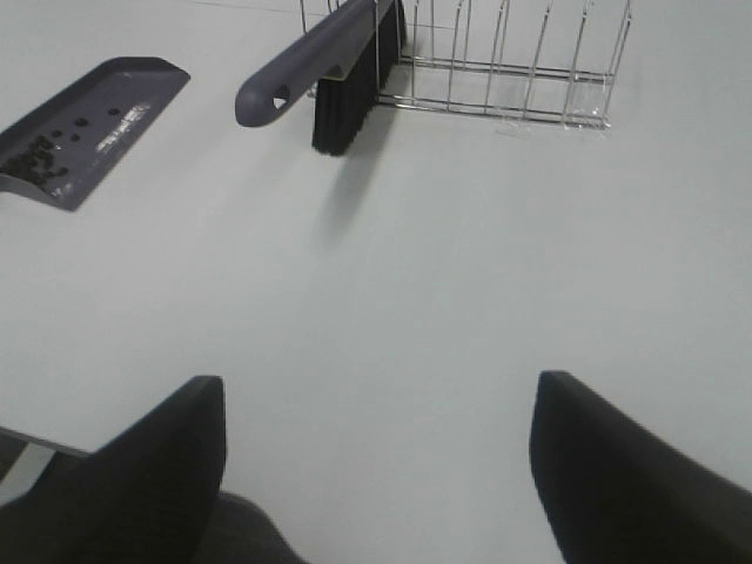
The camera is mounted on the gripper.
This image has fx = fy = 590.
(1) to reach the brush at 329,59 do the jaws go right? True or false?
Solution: false
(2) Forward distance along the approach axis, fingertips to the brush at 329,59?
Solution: 33.2 centimeters
